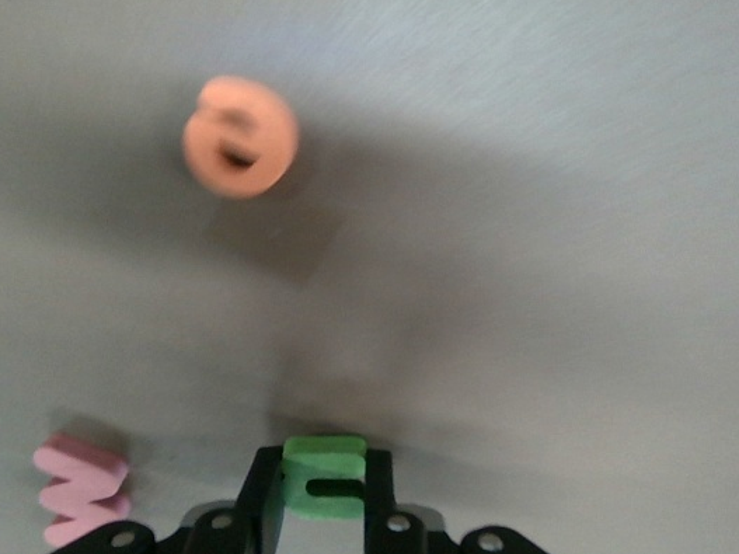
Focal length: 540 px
Checking: how far is the surface at (508, 521) from my camera right now (centimetres)? Format: JSON
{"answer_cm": 17}
depth from camera for the surface at (132, 269)
In centimetres, please. Format: JSON
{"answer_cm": 15}
Depth to the surface at (132, 389), please. In centimetres, please. Format: JSON
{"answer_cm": 16}
Quick check: how far is the surface at (91, 59) from the surface at (508, 521) (centimetres)? Format: JSON
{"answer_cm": 17}
Any idea how far the surface at (356, 201) is from the surface at (132, 389) (centimetres)? Format: JSON
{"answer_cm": 8}
what is distance of the surface at (70, 226) to the camera
In centimetres, please. Format: JSON
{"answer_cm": 14}
